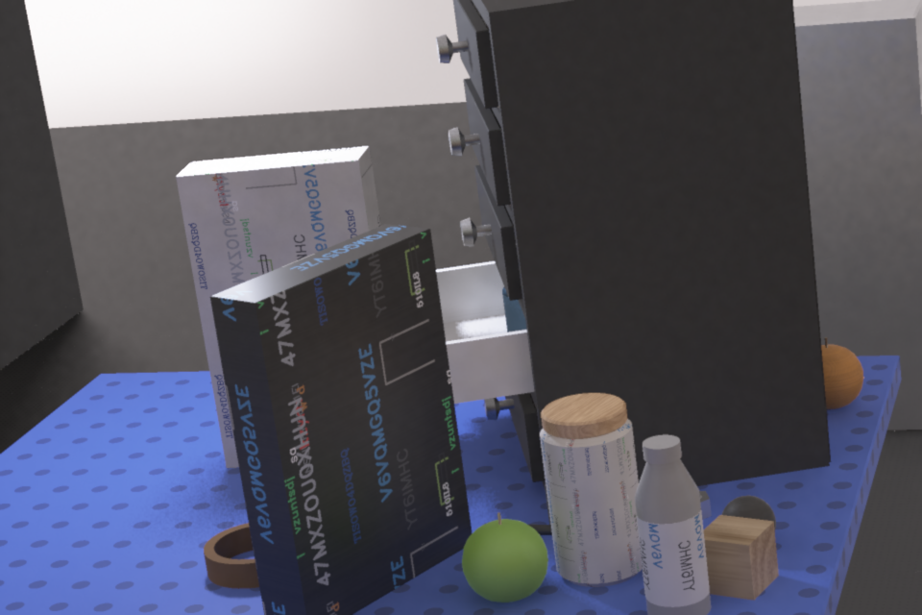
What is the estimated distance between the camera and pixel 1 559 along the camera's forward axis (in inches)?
80.29

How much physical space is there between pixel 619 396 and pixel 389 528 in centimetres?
26.0

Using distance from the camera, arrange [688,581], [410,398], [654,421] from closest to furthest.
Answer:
1. [688,581]
2. [410,398]
3. [654,421]

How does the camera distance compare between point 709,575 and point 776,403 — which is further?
point 776,403

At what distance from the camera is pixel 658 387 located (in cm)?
196.1

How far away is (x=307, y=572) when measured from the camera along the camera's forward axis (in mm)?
1776

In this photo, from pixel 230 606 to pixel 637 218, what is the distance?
0.49 metres

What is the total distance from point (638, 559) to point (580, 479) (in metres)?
0.10

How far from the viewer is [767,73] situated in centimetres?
188.5

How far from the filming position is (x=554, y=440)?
1783mm

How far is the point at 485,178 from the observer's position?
6.932ft

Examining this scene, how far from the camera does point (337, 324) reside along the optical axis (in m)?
1.77

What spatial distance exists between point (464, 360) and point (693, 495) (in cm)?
33.2

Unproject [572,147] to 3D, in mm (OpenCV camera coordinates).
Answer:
(99, -141, 1889)

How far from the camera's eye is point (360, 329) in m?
1.79

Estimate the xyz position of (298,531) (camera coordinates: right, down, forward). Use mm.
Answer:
(-134, 184, 1762)

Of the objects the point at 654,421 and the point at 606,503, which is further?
the point at 654,421
